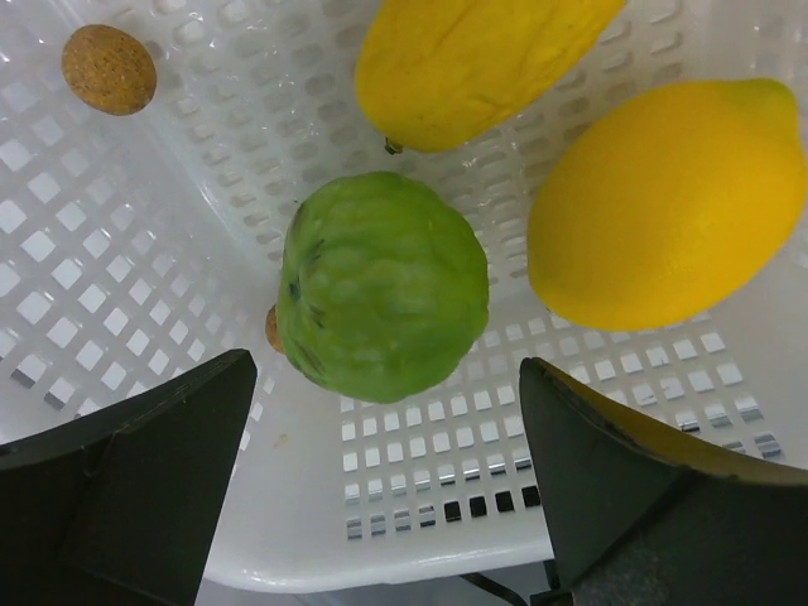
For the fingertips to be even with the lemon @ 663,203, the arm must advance 1.1 inches.
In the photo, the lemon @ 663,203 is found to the right of the gripper.
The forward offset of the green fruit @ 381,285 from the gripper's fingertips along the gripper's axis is 0.5 inches.
